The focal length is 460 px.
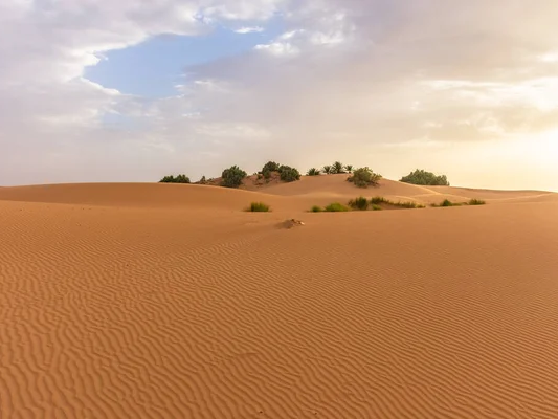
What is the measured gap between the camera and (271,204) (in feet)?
93.5

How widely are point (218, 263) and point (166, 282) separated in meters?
1.50

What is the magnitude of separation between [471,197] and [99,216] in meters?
40.0

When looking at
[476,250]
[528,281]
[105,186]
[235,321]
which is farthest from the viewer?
[105,186]

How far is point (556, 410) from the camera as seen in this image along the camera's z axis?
15.8ft

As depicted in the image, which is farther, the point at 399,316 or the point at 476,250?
the point at 476,250

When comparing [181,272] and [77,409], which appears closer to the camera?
[77,409]

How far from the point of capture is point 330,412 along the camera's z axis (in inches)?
186

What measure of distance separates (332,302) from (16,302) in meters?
4.99

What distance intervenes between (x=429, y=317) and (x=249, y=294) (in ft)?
9.56

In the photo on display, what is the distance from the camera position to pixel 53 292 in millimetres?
7805

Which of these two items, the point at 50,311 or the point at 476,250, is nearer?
the point at 50,311

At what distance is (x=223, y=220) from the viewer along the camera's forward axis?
15.1m

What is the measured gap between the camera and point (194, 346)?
600cm

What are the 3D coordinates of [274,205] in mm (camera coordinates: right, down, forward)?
(-253, -219, 28068)

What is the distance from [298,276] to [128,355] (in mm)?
3917

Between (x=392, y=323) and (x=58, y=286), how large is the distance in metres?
5.67

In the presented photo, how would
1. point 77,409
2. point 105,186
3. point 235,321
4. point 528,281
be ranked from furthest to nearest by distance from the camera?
point 105,186
point 528,281
point 235,321
point 77,409

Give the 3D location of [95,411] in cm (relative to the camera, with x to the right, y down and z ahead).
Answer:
(-185, 204, 471)

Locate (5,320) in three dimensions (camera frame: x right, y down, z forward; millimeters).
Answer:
(-3895, 1575, 6662)

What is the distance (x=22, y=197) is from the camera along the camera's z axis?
30649 millimetres

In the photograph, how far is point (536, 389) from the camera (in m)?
5.13

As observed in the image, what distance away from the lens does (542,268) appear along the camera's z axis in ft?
30.6
